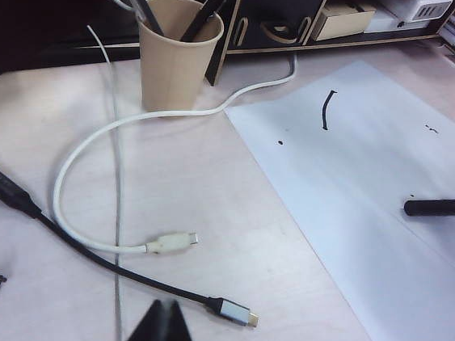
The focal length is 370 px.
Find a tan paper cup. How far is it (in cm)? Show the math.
Location: (174, 65)
Opposite edges: (141, 53), (212, 53)
Size in pixels = 212 - 141 = 71 px
True size ≈ 6.3 cm
Depth = focal length · true size / size in pixels = 370 · 6.3 / 71 = 32.8 cm
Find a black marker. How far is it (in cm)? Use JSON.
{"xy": [191, 31], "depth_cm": 33.3}
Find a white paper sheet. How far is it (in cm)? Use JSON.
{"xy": [344, 178], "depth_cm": 36.3}
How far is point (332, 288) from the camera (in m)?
0.284
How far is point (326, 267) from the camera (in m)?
0.295
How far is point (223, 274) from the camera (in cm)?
27.3
